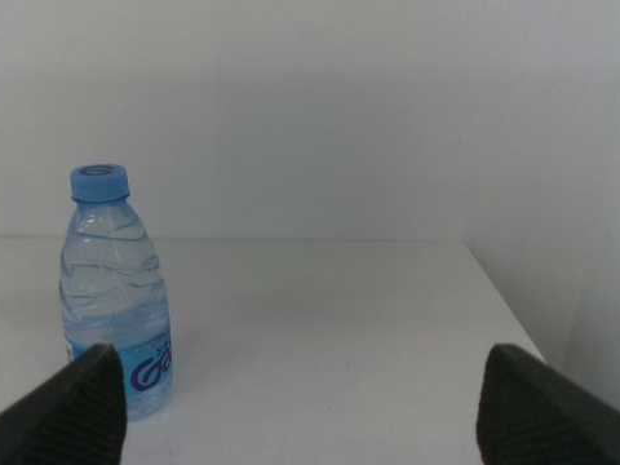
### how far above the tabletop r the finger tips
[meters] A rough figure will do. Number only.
0.19

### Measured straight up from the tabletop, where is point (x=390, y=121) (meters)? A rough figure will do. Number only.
0.14

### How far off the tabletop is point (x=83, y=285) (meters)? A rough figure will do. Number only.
0.10

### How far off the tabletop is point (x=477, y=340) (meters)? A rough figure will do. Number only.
0.00

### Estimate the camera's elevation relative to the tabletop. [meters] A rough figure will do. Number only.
0.26

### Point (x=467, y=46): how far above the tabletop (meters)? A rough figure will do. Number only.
0.21

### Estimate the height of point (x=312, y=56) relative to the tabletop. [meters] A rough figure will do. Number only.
0.20

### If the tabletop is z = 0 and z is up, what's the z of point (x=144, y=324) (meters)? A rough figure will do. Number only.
0.07

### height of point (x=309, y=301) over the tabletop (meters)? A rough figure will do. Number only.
0.00

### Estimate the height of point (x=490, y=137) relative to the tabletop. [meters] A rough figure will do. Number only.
0.12

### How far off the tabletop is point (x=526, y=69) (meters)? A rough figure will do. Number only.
0.19

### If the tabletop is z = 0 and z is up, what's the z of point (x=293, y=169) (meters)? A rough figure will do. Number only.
0.08

